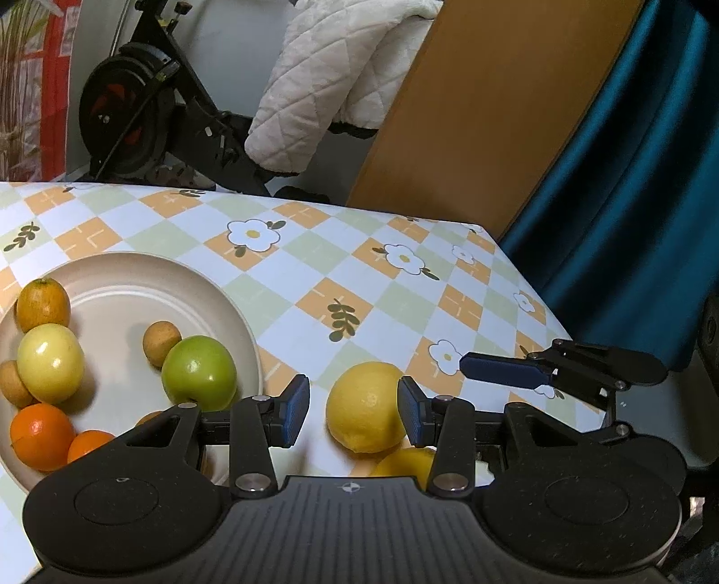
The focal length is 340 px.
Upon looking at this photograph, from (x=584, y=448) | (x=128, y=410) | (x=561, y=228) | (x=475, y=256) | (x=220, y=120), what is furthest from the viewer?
(x=220, y=120)

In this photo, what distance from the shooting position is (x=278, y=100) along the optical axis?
0.606m

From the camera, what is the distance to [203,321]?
22.7 centimetres

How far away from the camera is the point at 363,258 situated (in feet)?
1.227

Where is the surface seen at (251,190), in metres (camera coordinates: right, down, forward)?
(-0.319, -0.364, 0.995)

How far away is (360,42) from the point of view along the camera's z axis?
0.515 m

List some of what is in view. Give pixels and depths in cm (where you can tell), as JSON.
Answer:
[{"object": "wooden board", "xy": [494, 112], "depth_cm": 47.3}, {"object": "yellow apple", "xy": [50, 364]}, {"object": "teal curtain", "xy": [629, 202], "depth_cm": 40.4}, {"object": "green apple", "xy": [200, 371], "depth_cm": 16.3}, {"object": "beige plate", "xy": [135, 270], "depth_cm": 21.7}, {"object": "lemon", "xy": [366, 413], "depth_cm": 18.2}]

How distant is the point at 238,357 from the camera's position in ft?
0.705

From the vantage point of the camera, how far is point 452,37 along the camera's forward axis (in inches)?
15.70

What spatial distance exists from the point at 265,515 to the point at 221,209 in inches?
13.89

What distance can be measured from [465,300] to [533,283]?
0.298m

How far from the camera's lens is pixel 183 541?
1.58 inches

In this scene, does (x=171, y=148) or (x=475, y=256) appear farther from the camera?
(x=171, y=148)

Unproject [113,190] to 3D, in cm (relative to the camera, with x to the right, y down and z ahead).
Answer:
(-27.2, -13.0, 29.7)

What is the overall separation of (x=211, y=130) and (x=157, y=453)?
818mm

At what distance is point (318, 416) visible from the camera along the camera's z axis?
0.224 m

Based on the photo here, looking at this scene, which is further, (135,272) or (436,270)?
(436,270)

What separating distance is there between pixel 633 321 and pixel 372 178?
55.3cm
